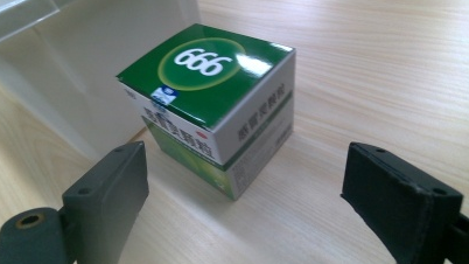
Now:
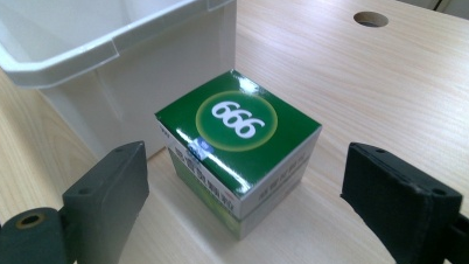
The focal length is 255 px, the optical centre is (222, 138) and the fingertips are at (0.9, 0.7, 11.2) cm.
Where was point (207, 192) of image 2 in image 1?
[186, 149]
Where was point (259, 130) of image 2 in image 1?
[226, 65]
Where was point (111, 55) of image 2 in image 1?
[50, 11]
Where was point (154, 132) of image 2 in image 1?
[126, 104]
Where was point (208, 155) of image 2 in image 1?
[173, 99]
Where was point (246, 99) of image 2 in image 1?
[211, 43]
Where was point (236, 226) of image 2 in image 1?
[224, 179]
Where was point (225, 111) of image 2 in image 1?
[189, 57]
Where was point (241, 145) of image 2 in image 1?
[207, 82]
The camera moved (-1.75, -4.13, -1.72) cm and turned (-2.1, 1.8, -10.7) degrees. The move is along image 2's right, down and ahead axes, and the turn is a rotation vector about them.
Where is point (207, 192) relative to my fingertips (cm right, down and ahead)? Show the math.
Same point in image 1: (186, 149)
Lens distortion: small
With the camera's turn undone = (186, 149) rotated by (2.1, -1.8, 10.7) degrees = (177, 132)
Shift in y = 132 − 192 = -60 px
Pixels from centre = 132 − 138 = -6 px
Depth = (focal length × move down − pixels from centre × move ahead) ÷ shift = (255 × (-4.13) − (-6) × (-1.72)) ÷ (-60) = (-1053.15 − 10.32) ÷ (-60) = -1063.47 ÷ (-60) = 17.7 cm
Right of the camera = (x − centre x) × depth ÷ focal length = (207 − 222) × 17.7 ÷ 255 = -1.0 cm
Down from the camera = (y − centre y) × depth ÷ focal length = (192 − 138) × 17.7 ÷ 255 = 3.7 cm
From the fingertips = (right, down, depth) − fingertips = (-1.0, 3.7, 17.7) − (0.9, 0.7, 11.2) = (-1.9, 3.0, 6.5) cm
Would closing now pinch that exact spot? no
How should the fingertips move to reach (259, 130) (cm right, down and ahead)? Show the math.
Same point in image 1: (226, 65)
Lens distortion: small
With the camera's turn undone = (226, 65) rotated by (2.1, -1.8, 10.7) degrees = (233, 56)
Shift in y = 56 − 130 = -74 px
Pixels from centre = 56 − 138 = -82 px
Depth = (focal length × move down − pixels from centre × move ahead) ÷ shift = (255 × (-4.13) − (-82) × (-1.72)) ÷ (-74) = (-1053.15 − 141.04) ÷ (-74) = -1194.19 ÷ (-74) = 16.1 cm
Right of the camera = (x − centre x) × depth ÷ focal length = (259 − 222) × 16.1 ÷ 255 = 2.3 cm
Down from the camera = (y − centre y) × depth ÷ focal length = (130 − 138) × 16.1 ÷ 255 = -0.5 cm
From the fingertips = (right, down, depth) − fingertips = (2.3, -0.5, 16.1) − (0.9, 0.7, 11.2) = (1.4, -1.2, 4.9) cm
Would closing now pinch that exact spot? no
